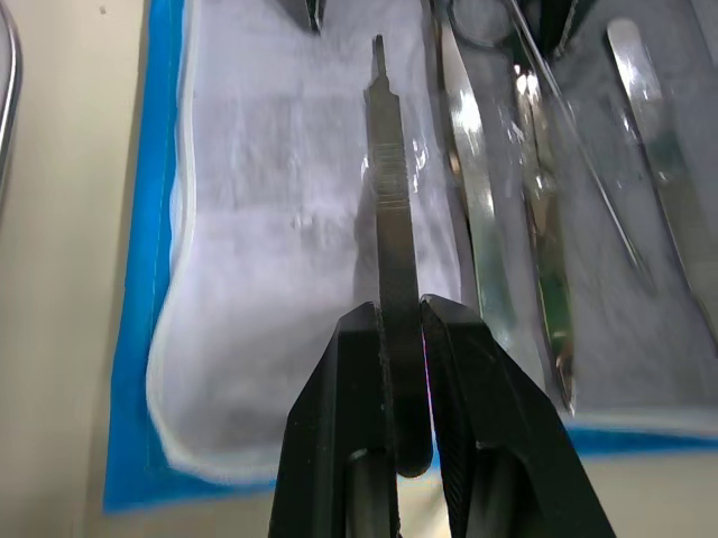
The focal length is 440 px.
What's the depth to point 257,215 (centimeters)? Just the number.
12.7
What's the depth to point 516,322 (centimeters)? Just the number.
12.0
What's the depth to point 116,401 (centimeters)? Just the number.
11.5
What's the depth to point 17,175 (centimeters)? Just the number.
13.1
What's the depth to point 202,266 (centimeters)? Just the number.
12.3
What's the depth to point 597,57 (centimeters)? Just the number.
14.0
